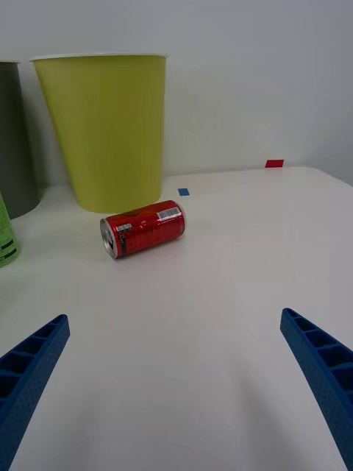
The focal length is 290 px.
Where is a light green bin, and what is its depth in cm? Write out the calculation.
Location: (105, 126)
Edges: (98, 56), (98, 213)
Size in the image = 213 - 56 = 157 px
Real size ≈ 23.2 cm
Depth = focal length · real size / size in the image = 290 · 23.2 / 157 = 42.9 cm
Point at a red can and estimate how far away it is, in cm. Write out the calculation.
Location: (142, 227)
Edges: (102, 240), (185, 217)
Size in the image = √((185 - 102)² + (240 - 217)²) = 86 px
Real size ≈ 11.3 cm
Depth = focal length · real size / size in the image = 290 · 11.3 / 86 = 38.1 cm
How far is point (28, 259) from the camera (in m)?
0.376
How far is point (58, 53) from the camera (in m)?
0.509
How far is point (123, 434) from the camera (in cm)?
19.1
